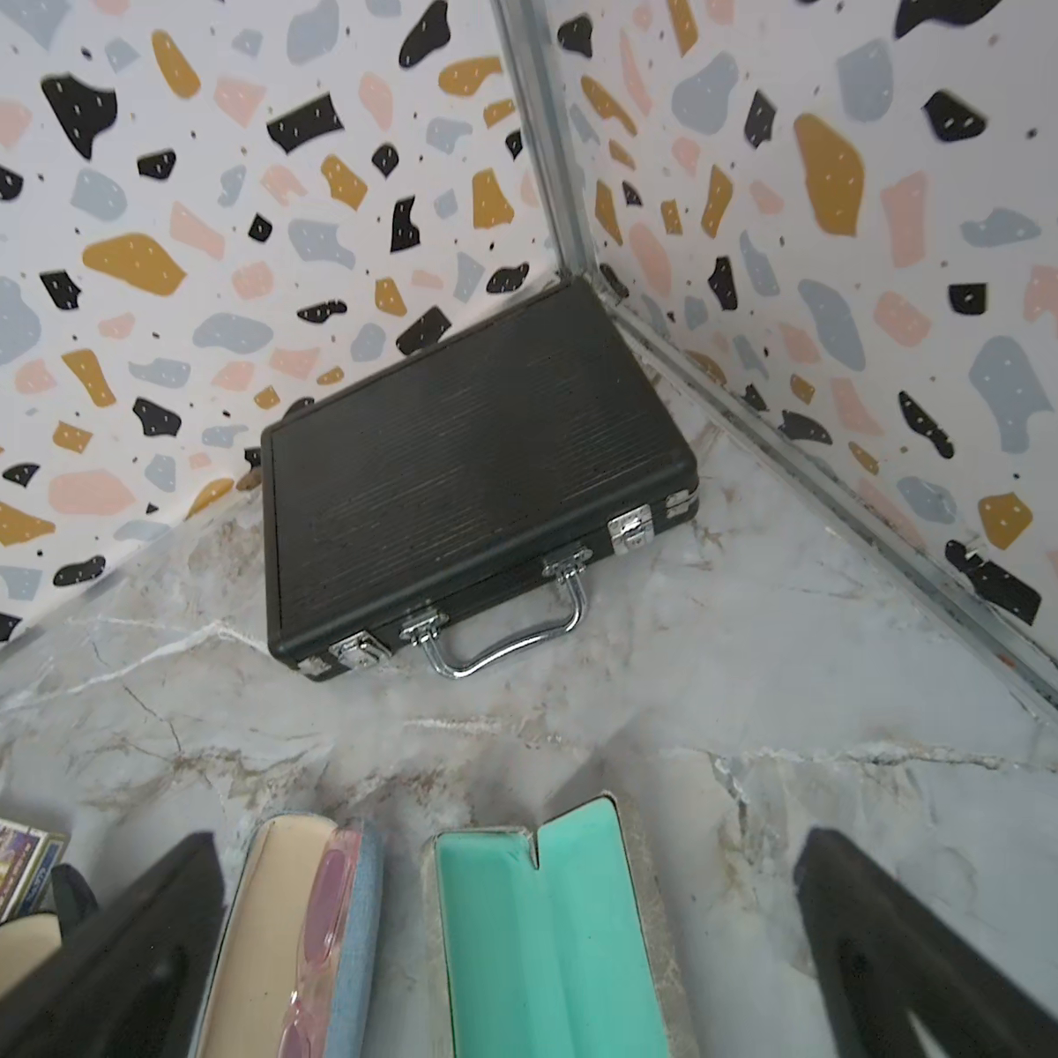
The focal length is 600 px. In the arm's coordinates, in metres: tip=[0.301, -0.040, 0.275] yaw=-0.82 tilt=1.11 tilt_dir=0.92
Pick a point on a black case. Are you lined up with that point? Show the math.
Black case: at (471, 465)
Where the gripper would land if it went straight down: (670, 944)
Gap right in the image ≈ -0.095 m
Gap up in the image ≈ 0.257 m
Image right, in the arm's axes = (cos(yaw), sin(yaw)) = (cos(-0.82), sin(-0.82)) = (0.682, -0.731)
Image up, in the arm's axes = (-sin(yaw), cos(yaw)) = (0.731, 0.682)
Move = gap right × image right + gap up × image up = -0.095 × (0.682, -0.731) + 0.257 × (0.731, 0.682) = (0.123, 0.245) m
Target = tip + move = (0.301, -0.040) + (0.123, 0.245) = (0.424, 0.205) m
Distance to move = √(0.123² + 0.245²) = 0.274 m
Lined up (within 0.02 m)? 0.274 ≥ 0.02, so no
